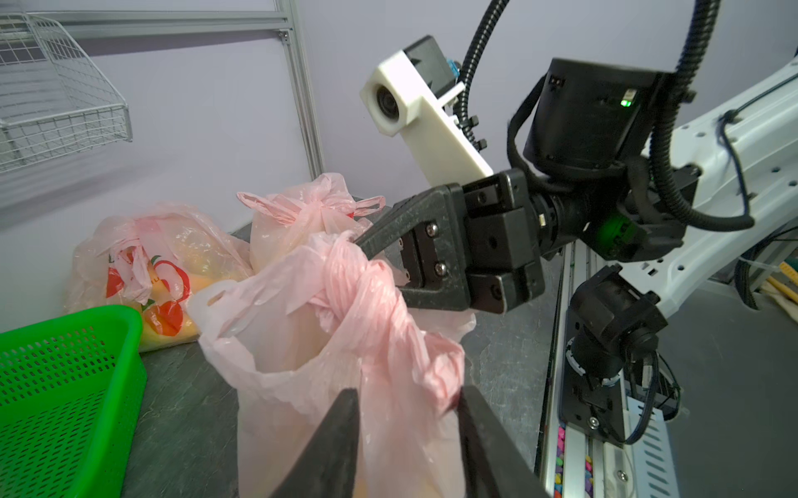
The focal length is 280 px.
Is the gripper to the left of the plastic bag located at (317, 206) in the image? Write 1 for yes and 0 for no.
0

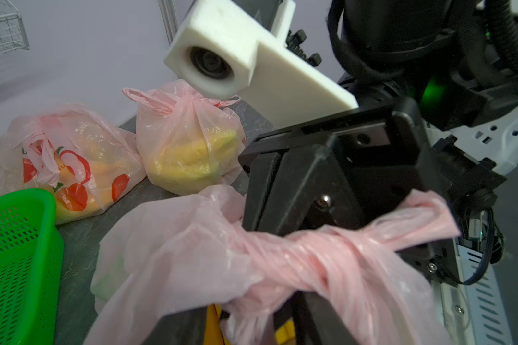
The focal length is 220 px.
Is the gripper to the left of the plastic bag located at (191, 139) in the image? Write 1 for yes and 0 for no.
0

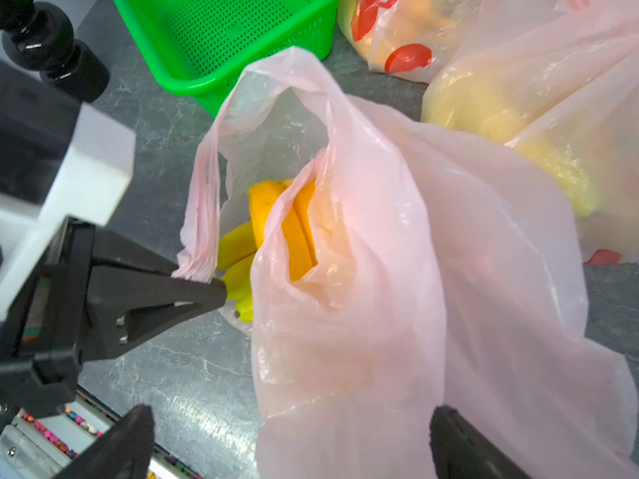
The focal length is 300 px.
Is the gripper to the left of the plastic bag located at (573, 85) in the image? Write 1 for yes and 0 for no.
1

